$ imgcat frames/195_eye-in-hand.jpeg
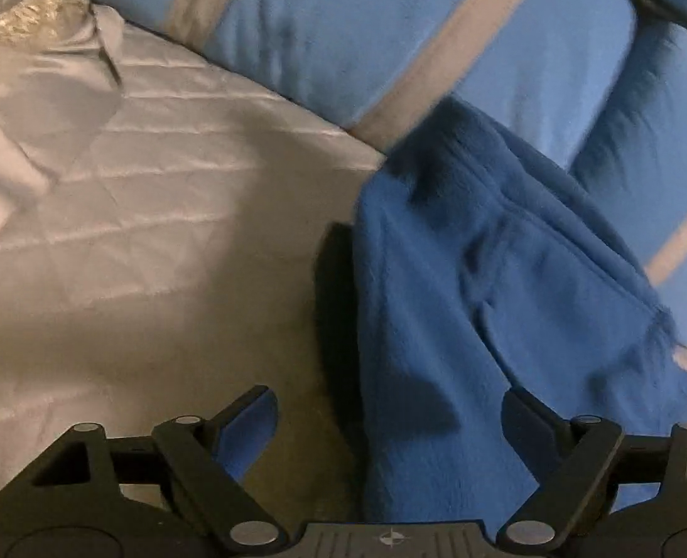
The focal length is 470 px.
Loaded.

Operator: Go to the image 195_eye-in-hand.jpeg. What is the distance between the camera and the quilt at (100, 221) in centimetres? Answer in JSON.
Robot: {"answer_cm": 21.9}
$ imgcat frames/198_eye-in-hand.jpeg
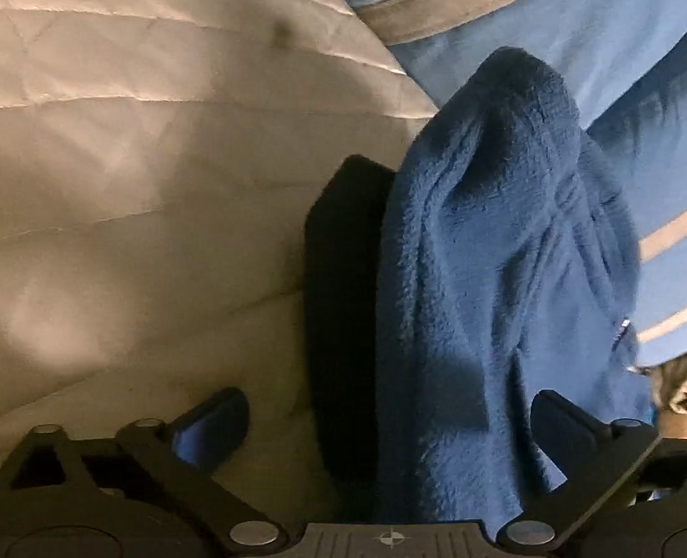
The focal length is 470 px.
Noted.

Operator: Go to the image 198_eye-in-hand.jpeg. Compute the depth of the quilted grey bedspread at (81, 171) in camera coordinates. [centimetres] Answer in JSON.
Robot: {"answer_cm": 11.6}
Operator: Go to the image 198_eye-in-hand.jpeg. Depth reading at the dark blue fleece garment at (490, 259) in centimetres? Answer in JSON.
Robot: {"answer_cm": 16.8}
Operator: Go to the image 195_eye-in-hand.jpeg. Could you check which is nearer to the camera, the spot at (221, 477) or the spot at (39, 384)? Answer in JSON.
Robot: {"answer": "spot at (221, 477)"}
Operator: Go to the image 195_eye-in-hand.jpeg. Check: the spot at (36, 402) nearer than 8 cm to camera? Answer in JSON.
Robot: {"answer": false}
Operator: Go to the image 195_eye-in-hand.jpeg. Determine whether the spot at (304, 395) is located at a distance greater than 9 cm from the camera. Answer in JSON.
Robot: {"answer": true}
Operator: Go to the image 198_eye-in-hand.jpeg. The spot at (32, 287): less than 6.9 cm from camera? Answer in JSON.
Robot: {"answer": false}
